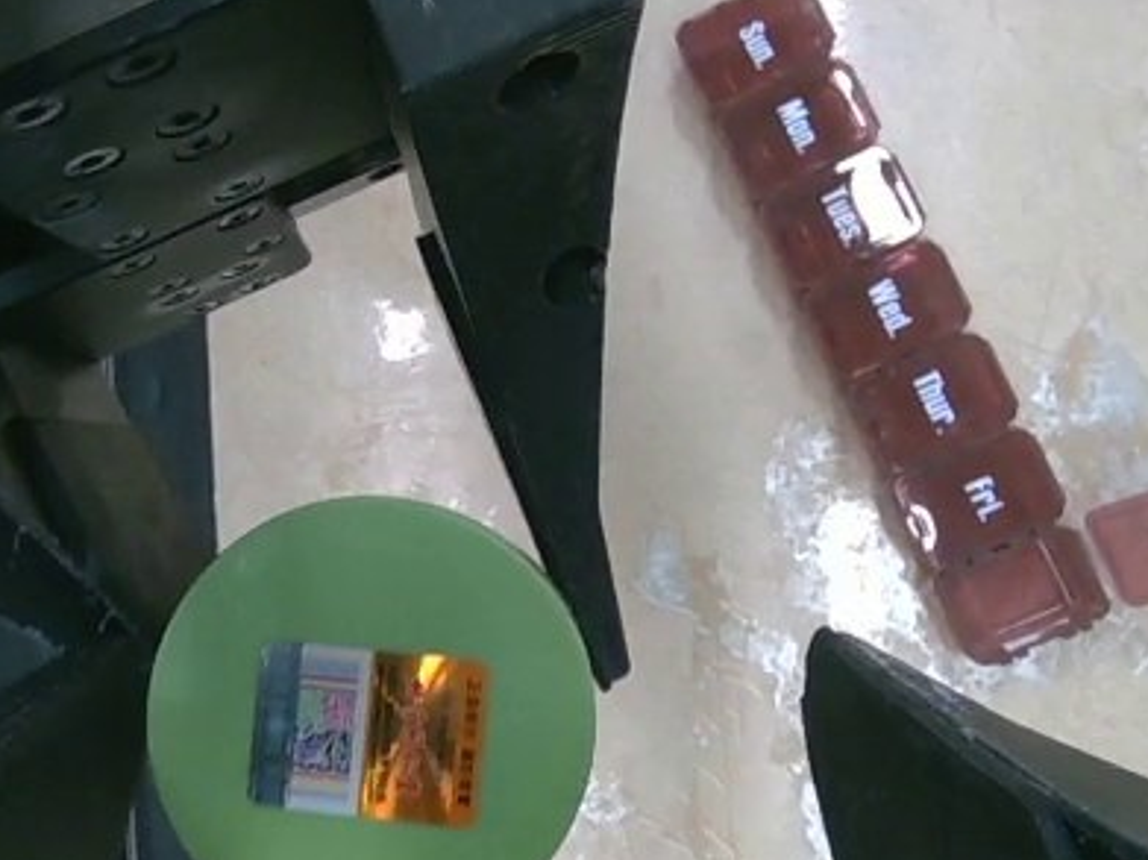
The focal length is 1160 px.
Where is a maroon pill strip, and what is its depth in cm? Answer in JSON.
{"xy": [932, 397], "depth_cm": 31.2}
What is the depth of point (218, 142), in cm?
12.3
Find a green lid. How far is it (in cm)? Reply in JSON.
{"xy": [474, 664], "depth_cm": 12.7}
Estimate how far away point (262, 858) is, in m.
0.127
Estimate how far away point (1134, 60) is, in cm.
32.6
